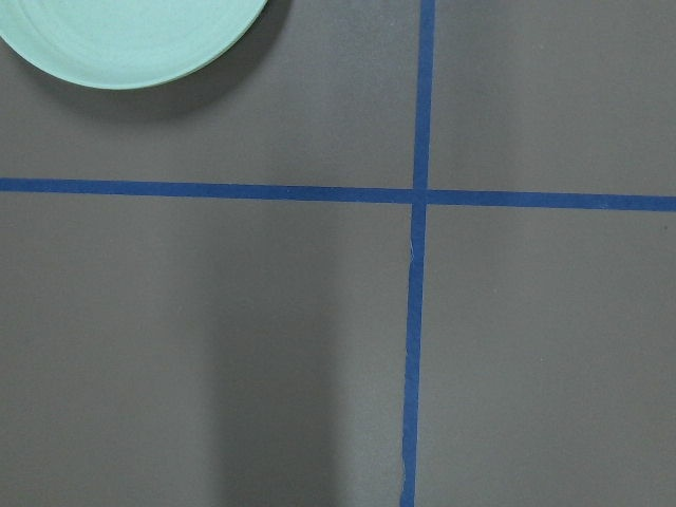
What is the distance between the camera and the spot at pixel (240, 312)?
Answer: 35.3 centimetres
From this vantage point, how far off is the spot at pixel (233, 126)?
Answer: 35.1 centimetres
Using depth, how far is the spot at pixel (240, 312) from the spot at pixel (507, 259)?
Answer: 19.3 centimetres
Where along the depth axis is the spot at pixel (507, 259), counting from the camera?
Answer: 33.9 centimetres
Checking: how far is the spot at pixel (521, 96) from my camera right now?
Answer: 33.7 centimetres
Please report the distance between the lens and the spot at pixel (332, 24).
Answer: 34.5 centimetres
